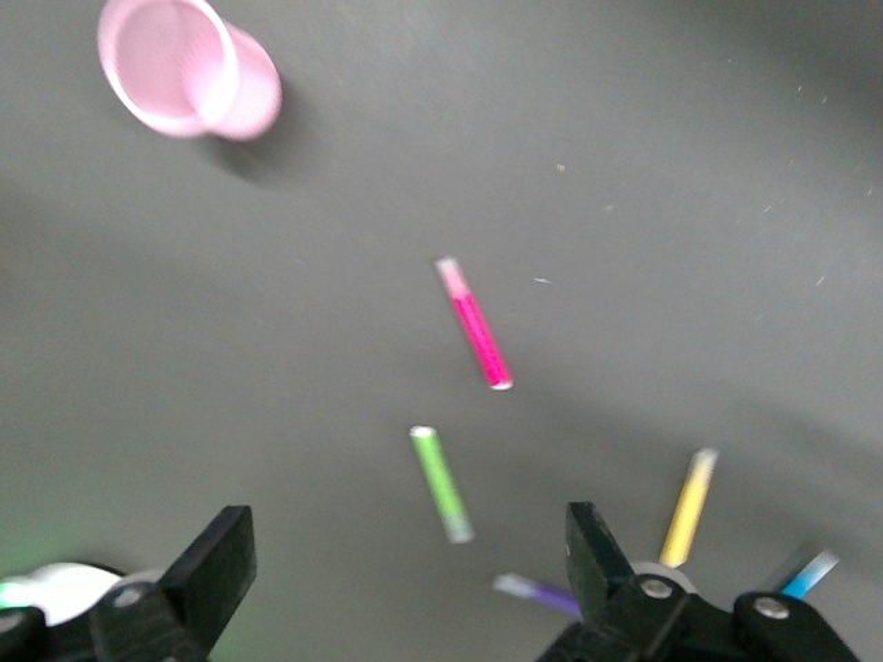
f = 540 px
> Which way should a wrist camera swing, right or left, to re-center its view from the pink marker @ (479,334) to the pink cup @ (195,76)?
left
> If a robot misplaced the pink marker @ (479,334) onto the pink cup @ (195,76)'s location, which direction in the image fixes it, right or left?
right
